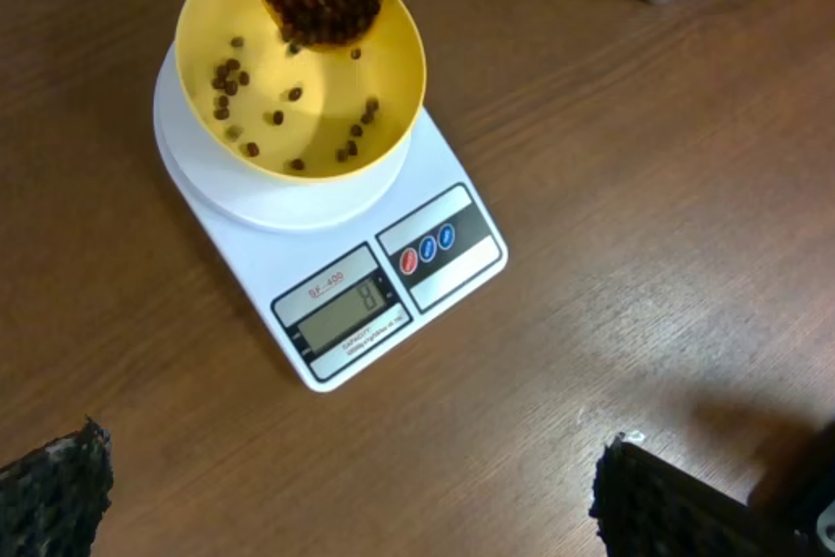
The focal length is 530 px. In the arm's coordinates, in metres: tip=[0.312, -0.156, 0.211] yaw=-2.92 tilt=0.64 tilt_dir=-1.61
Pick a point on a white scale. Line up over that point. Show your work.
White scale: pixel (358, 253)
Spot straight below the gripper: (288, 393)
Error right in the picture ≈ 0.036 m
Error up in the picture ≈ 0.082 m
Picture right, in the arm's axes = (cos(yaw), sin(yaw)) = (cos(-2.92), sin(-2.92)) = (-0.976, -0.220)
Picture up, in the arm's axes = (-sin(yaw), cos(yaw)) = (0.220, -0.976)
Move = error right × picture right + error up × picture up = 0.036 × (-0.976, -0.220) + 0.082 × (0.220, -0.976) = (-0.017, -0.088) m
Target = tip + move = (0.312, -0.156) + (-0.017, -0.088) = (0.295, -0.244) m
Length of the move = √((-0.017)² + (-0.088)²) = 0.090 m
Already lined up (within 0.02 m)? 0.090 ≥ 0.02, so no
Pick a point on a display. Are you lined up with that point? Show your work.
Display: pixel (358, 301)
Spot straight below the gripper: (288, 393)
Error right in the picture ≈ 0.038 m
Error up in the picture ≈ 0.054 m
Picture right, in the arm's axes = (cos(yaw), sin(yaw)) = (cos(-2.92), sin(-2.92)) = (-0.976, -0.220)
Picture up, in the arm's axes = (-sin(yaw), cos(yaw)) = (0.220, -0.976)
Move = error right × picture right + error up × picture up = 0.038 × (-0.976, -0.220) + 0.054 × (0.220, -0.976) = (-0.025, -0.061) m
Target = tip + move = (0.312, -0.156) + (-0.025, -0.061) = (0.287, -0.217) m
Length of the move = √((-0.025)² + (-0.061)²) = 0.066 m
Lined up (within 0.02 m)? 0.066 ≥ 0.02, so no
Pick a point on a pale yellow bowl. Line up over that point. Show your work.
Pale yellow bowl: pixel (340, 80)
Spot straight below the gripper: (288, 393)
Error right in the picture ≈ 0.020 m
Error up in the picture ≈ 0.176 m
Picture right, in the arm's axes = (cos(yaw), sin(yaw)) = (cos(-2.92), sin(-2.92)) = (-0.976, -0.220)
Picture up, in the arm's axes = (-sin(yaw), cos(yaw)) = (0.220, -0.976)
Move = error right × picture right + error up × picture up = 0.020 × (-0.976, -0.220) + 0.176 × (0.220, -0.976) = (0.019, -0.176) m
Target = tip + move = (0.312, -0.156) + (0.019, -0.176) = (0.331, -0.332) m
Length of the move = √(0.019² + (-0.176)²) = 0.177 m
Already lined up (within 0.02 m)? 0.177 ≥ 0.02, so no
